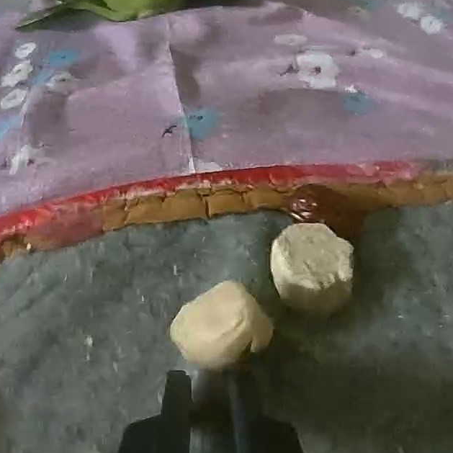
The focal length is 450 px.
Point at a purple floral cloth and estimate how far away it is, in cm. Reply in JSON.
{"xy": [348, 59], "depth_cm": 21.1}
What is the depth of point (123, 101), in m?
0.22
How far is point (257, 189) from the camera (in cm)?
16.8
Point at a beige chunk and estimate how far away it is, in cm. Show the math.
Position in the image: (225, 322)
Edge pixels: (181, 352), (258, 305)
Apparent size = √((258 - 181)² + (352 - 305)²) = 90 px
True size ≈ 2.6 cm
Depth = focal length · true size / apparent size = 450 · 2.6 / 90 = 13.0 cm
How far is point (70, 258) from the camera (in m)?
0.16
